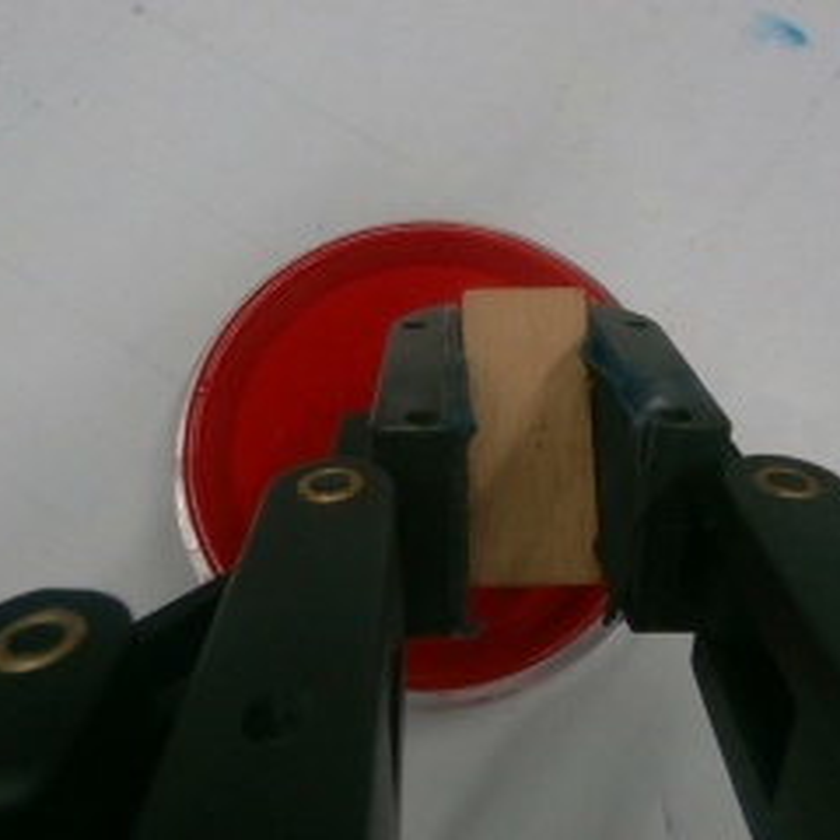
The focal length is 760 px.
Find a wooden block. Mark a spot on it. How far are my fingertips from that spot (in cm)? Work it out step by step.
Where the fingertips would meet: at (513, 387), depth ≈ 10.8 cm
Wooden block: at (533, 509), depth ≈ 9.7 cm
Ahead = object depth - fingertip depth = 9.7 - 10.8 = -1.1 cm
Right of the fingertips ≈ 0.2 cm
Down from the fingertips ≈ 1.6 cm
Straight-line distance = sqrt(ahead^2 + right^2 + down^2) = sqrt((-1.1)^2 + 0.2^2 + 1.6^2) = 2.0 cm
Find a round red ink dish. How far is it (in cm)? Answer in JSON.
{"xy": [292, 362], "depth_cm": 12.4}
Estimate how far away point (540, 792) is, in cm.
11.8
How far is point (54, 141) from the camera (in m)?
0.150
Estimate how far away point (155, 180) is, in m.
0.148
